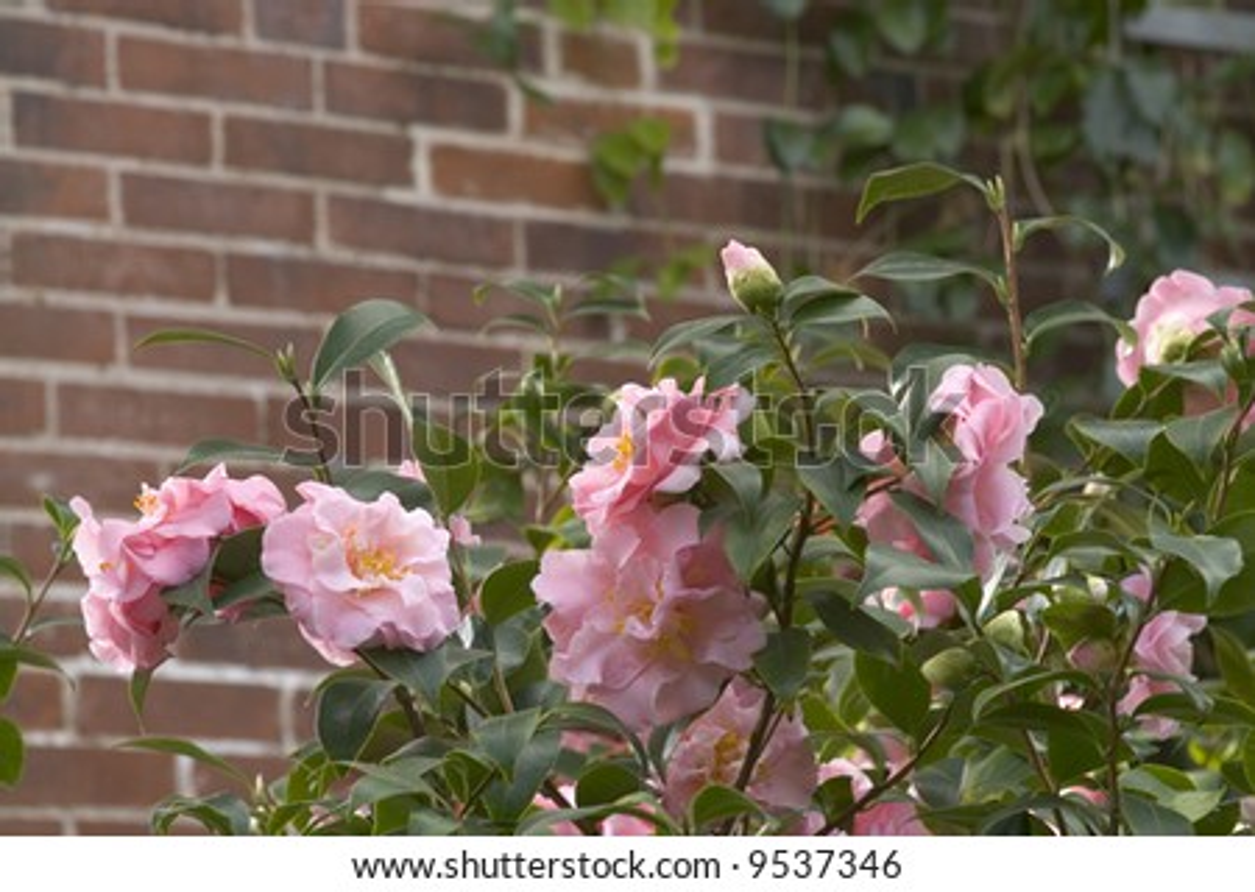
The pink blossom cluster at (651, 564) width? -> 0.10 metres
Tell me if the flower bud at (751, 277) would slide into a 0.01 metres opening without touching the sides. Write 1 for yes and 0 for no. -> 0
If you measured the pink blossom cluster at (651, 564) with a tape, what would you get along its longest side? -> 0.18 metres
The pink blossom cluster at (651, 564) or the red brick at (179, 709), farther from camera? -> the red brick
Depth reading at the green leaf at (924, 268)? -> 2.13 metres
